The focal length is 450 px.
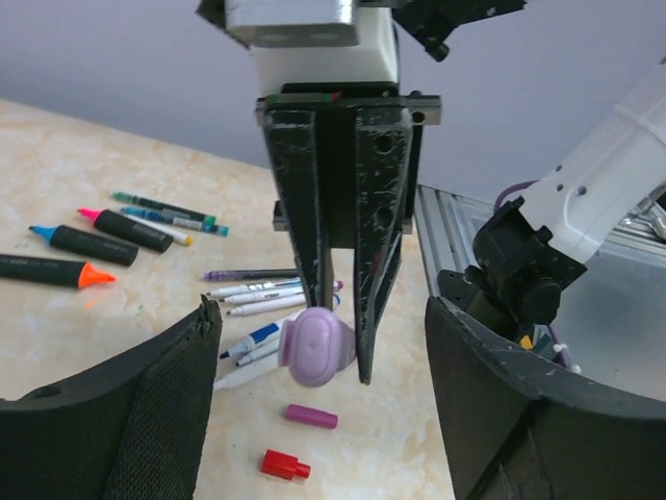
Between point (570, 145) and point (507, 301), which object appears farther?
point (570, 145)

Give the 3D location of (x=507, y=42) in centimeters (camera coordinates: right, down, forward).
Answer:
(23.1, -27.5, 59.6)

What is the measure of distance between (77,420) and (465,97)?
66.9cm

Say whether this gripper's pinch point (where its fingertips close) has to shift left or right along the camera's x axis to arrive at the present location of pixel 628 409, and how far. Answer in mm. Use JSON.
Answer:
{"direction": "right", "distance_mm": 42}

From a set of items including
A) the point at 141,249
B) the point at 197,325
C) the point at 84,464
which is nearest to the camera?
the point at 84,464

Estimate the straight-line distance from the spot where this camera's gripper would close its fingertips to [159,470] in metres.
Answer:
0.072

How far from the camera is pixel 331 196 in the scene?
21.5 centimetres

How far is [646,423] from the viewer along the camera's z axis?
45mm

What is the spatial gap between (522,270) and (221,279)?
0.917 ft

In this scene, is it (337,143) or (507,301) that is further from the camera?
(507,301)

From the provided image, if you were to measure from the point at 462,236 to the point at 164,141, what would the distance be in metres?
0.469

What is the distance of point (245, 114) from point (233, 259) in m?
0.275

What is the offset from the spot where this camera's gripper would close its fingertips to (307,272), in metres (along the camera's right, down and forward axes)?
(-0.009, -0.009, 0.059)

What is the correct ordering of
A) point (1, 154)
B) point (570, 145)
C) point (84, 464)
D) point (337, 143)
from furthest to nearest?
point (570, 145) → point (1, 154) → point (337, 143) → point (84, 464)

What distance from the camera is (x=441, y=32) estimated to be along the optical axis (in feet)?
0.778

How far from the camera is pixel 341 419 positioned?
0.369m

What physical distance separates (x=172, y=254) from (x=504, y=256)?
320 millimetres

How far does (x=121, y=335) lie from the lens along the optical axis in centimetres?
36.8

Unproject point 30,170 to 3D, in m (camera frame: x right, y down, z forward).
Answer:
(-0.339, -0.089, 0.494)

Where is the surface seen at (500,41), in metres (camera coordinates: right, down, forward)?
(0.221, -0.277, 0.596)

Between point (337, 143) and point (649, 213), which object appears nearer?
point (337, 143)

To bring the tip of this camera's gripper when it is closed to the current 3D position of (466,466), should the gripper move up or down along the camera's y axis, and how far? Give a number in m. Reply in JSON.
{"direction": "down", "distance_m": 0.031}

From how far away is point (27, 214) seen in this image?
1.453ft

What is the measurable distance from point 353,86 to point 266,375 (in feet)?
0.877

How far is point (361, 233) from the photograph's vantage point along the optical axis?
7.88 inches

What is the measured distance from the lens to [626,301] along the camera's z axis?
628 millimetres

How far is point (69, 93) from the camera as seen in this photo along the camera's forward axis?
2.122 ft
